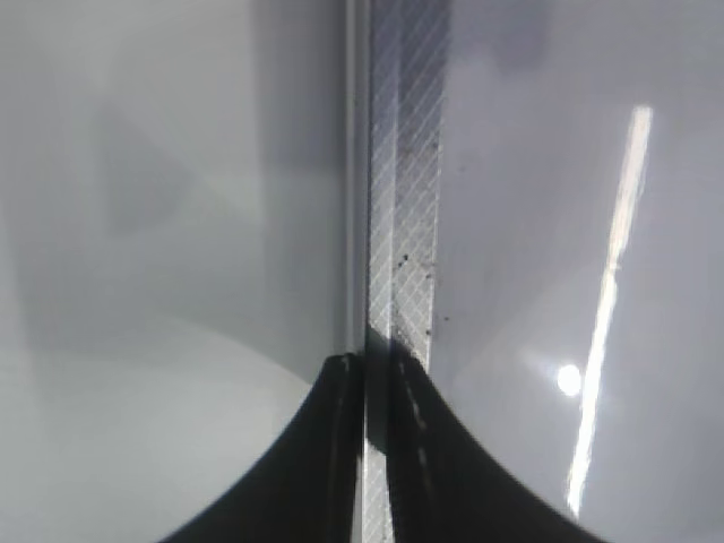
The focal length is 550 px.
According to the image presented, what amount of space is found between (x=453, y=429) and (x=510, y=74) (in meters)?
0.063

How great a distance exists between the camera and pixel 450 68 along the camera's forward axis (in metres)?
0.098

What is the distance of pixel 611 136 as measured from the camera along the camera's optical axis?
0.111m

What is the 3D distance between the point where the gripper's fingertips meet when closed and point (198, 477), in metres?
0.045

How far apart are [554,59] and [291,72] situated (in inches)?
1.93

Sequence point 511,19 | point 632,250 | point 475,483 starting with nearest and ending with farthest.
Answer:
point 475,483, point 511,19, point 632,250

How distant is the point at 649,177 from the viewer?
116mm

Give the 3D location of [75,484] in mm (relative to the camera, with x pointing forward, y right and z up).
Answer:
(119, -61, -49)

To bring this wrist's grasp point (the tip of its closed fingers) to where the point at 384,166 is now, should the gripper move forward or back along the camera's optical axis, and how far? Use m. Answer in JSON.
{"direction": "back", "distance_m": 0.022}

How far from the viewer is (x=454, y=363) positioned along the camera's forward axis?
0.396 ft

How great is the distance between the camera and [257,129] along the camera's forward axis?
0.107 m

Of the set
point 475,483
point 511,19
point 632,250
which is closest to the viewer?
point 475,483

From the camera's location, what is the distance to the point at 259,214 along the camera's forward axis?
0.112 metres

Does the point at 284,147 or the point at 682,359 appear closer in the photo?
the point at 284,147

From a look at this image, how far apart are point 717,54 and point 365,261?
0.268 ft

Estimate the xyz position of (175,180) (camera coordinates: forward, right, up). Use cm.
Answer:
(10.5, -3.5, 1.4)

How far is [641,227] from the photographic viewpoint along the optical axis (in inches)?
4.73

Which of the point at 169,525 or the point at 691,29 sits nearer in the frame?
the point at 691,29

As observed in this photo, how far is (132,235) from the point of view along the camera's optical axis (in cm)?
10.6

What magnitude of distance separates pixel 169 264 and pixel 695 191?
111 mm

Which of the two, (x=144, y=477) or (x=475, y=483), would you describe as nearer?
(x=475, y=483)

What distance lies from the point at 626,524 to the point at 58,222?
0.163 m

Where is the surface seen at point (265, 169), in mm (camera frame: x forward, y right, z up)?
(110, -19, 17)

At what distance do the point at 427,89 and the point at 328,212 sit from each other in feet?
0.107

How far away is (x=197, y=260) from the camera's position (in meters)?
0.112

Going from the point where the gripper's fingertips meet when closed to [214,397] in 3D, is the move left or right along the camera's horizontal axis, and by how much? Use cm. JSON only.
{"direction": "left", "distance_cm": 3.5}

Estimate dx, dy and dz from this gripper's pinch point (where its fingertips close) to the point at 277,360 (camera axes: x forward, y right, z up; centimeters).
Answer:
(0.4, -2.1, 0.8)
